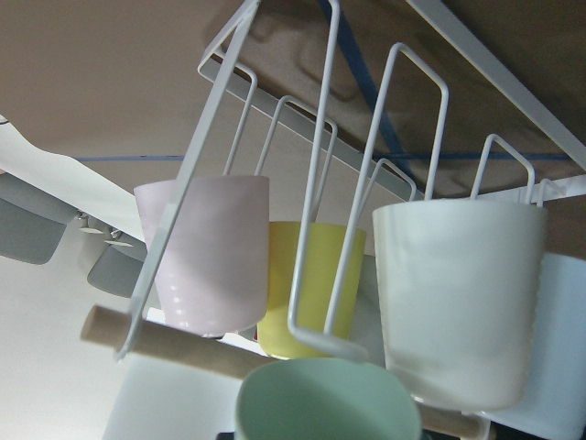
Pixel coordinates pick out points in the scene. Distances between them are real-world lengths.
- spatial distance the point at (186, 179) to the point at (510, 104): 18 cm
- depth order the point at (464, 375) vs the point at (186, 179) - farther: the point at (186, 179)
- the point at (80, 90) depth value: 35 cm
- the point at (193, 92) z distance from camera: 31 cm
